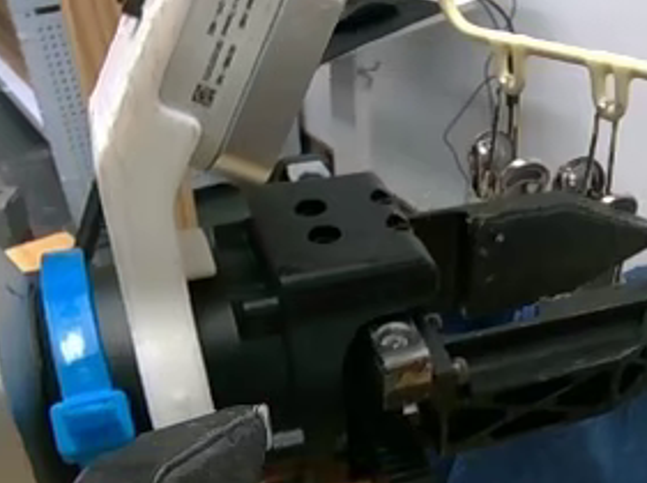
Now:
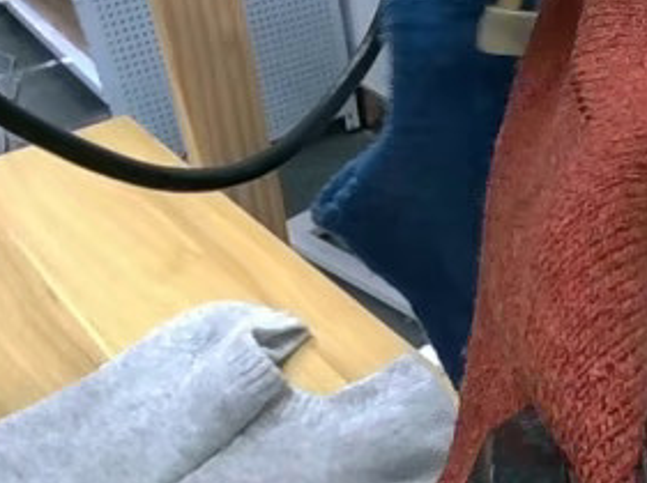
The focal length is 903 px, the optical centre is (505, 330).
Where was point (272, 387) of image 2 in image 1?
out of view
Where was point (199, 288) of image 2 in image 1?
hidden
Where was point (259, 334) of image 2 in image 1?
out of view
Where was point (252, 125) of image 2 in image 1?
hidden
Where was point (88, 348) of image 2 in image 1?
out of view
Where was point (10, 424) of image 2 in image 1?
out of view
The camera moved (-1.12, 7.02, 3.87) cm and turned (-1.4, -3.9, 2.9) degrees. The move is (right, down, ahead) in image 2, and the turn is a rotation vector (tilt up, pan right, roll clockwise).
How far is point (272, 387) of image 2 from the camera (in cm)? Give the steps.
In image 1: out of view, so can't triangulate
Depth ≈ 36.4 cm
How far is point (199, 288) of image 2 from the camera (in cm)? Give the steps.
In image 1: hidden, so can't triangulate
Depth ≈ 43.8 cm
